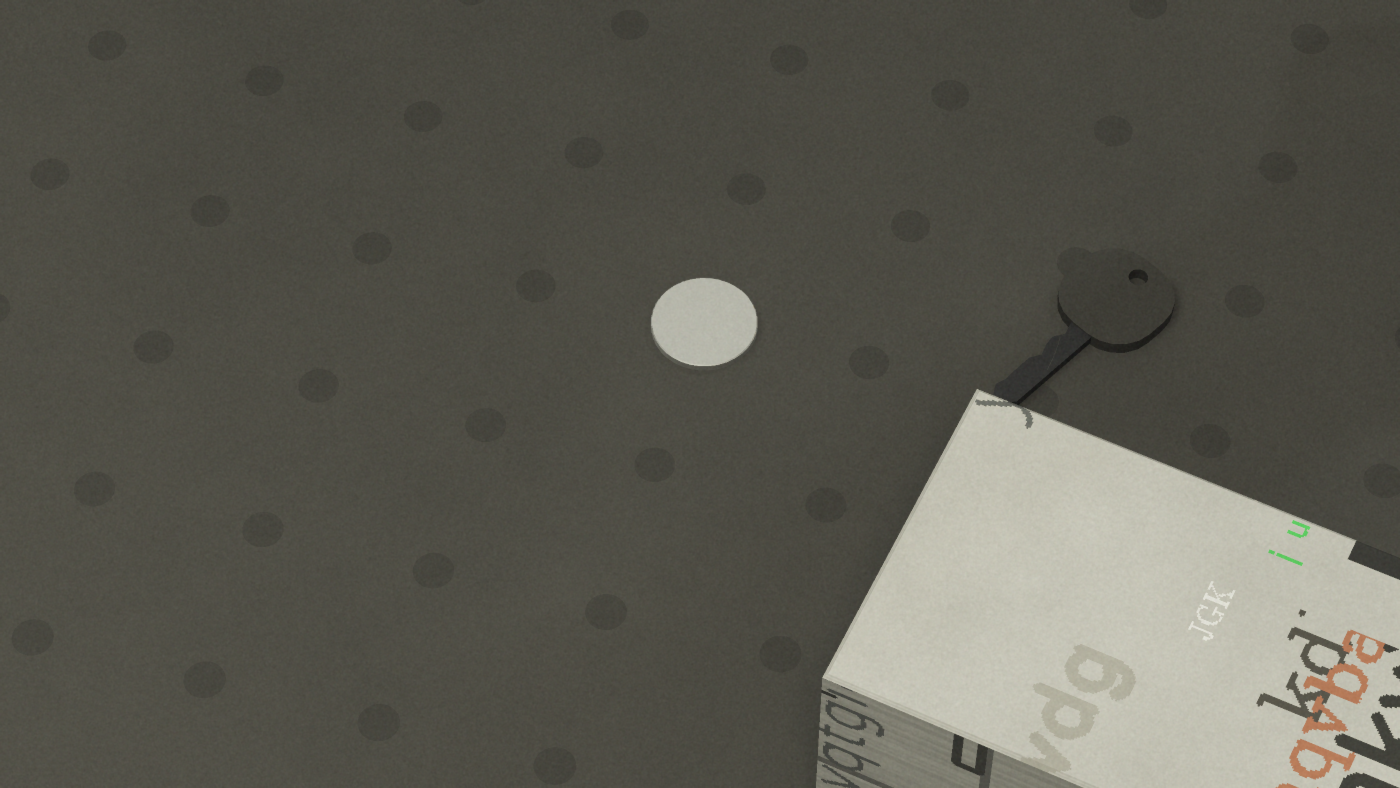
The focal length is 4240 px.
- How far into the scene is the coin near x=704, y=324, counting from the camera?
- Around 86.3cm.
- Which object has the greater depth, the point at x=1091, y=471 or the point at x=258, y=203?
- The point at x=258, y=203 is deeper.
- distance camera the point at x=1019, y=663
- Roughly 74.4cm from the viewpoint.
